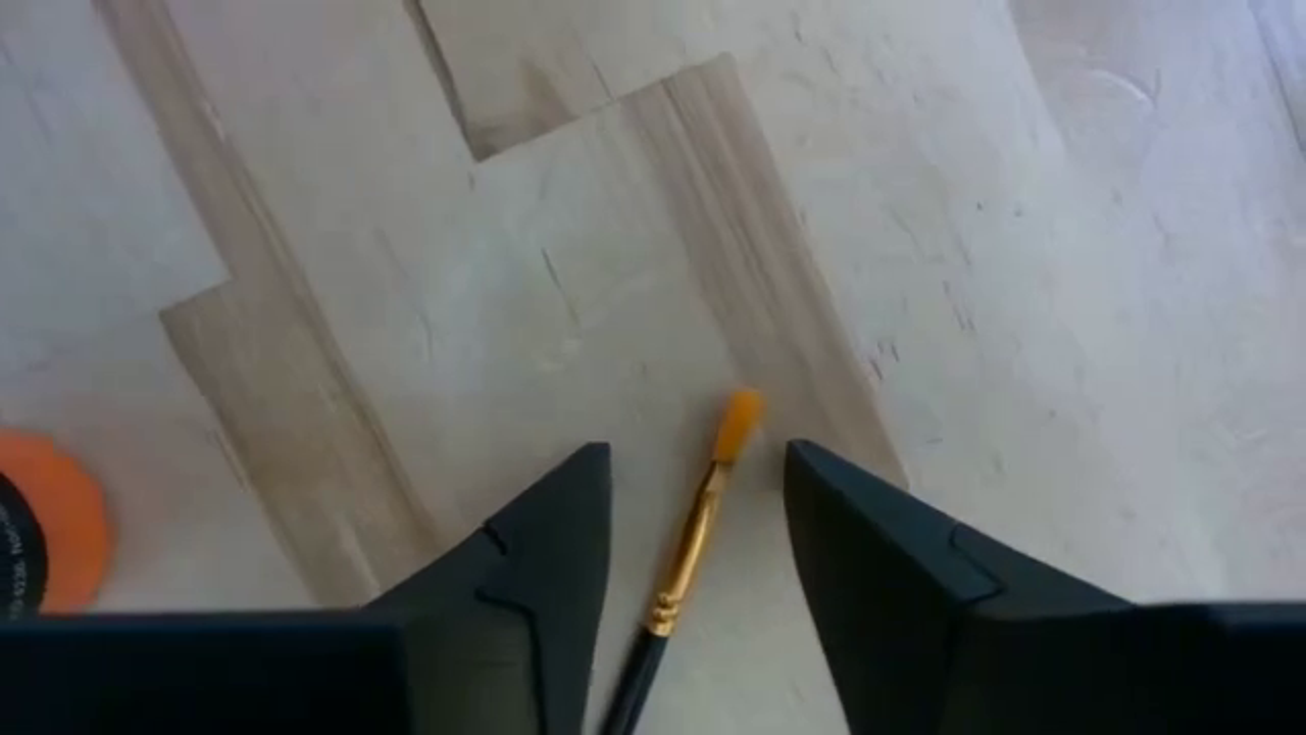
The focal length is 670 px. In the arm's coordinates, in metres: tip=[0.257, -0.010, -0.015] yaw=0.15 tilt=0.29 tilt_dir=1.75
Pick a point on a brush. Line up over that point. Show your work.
Brush: at (694, 525)
Where the gripper would land: (713, 473)
Gap right in the picture ~ -0.003 m
Gap up in the picture ~ -0.009 m
Picture right, in the arm's axes = (cos(yaw), sin(yaw)) = (cos(0.15), sin(0.15)) = (0.989, 0.149)
Picture up, in the arm's axes = (-sin(yaw), cos(yaw)) = (-0.149, 0.989)
Move = gap right * picture right + gap up * picture up = -0.003 * (0.989, 0.149) + (-0.009) * (-0.149, 0.989) = (-0.002, -0.009) m
Goal = tip + move = (0.257, -0.010) + (-0.002, -0.009) = (0.255, -0.019) m
Distance to move = sqrt((-0.002)**2 + (-0.009)**2) = 0.009 m
Lined up to begin with (within 0.02 m)? 0.009 < 0.02, so yes
